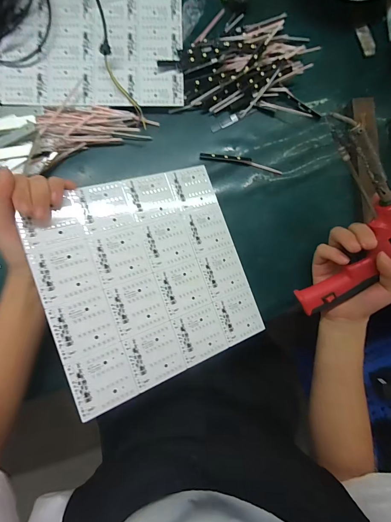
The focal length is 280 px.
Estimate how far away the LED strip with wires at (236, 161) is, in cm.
36.8
